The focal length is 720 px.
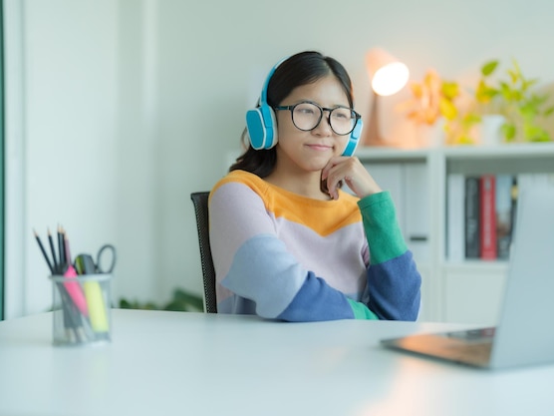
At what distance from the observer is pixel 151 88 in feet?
11.3

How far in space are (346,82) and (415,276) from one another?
0.45 meters

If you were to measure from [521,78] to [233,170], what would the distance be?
165cm

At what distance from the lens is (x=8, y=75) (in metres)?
2.69

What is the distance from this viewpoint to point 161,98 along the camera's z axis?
3445mm

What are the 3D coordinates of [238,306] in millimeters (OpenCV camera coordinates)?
(-74, 191, 1388)

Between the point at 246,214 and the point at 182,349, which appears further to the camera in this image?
the point at 246,214

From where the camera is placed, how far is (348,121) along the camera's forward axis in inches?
58.3

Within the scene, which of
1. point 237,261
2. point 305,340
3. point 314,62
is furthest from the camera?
point 314,62

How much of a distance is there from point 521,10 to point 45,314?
239 cm

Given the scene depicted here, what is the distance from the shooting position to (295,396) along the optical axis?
0.68 metres

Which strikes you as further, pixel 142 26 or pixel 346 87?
pixel 142 26

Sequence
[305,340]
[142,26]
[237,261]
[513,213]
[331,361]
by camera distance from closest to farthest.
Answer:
[331,361] → [305,340] → [237,261] → [513,213] → [142,26]

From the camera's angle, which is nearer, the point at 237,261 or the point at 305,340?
the point at 305,340

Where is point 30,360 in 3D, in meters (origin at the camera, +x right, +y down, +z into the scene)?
(-0.30, 0.18, 0.87)

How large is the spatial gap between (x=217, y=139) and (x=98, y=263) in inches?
93.6

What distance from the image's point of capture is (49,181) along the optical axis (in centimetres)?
288

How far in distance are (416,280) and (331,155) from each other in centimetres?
32

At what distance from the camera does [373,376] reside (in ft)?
2.45

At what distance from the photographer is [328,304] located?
1.20 m

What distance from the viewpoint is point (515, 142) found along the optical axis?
287cm

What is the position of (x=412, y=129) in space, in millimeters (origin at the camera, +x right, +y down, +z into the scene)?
(576, -336, 3054)

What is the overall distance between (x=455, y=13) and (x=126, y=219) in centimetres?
175
